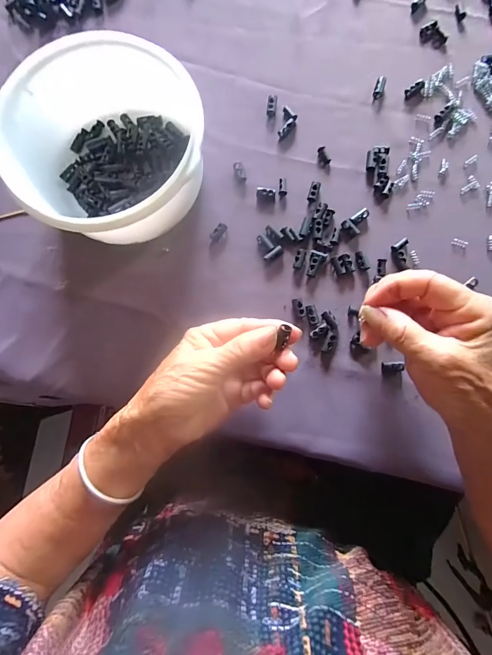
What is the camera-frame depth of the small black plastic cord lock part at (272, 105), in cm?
33.3
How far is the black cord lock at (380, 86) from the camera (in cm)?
33.3
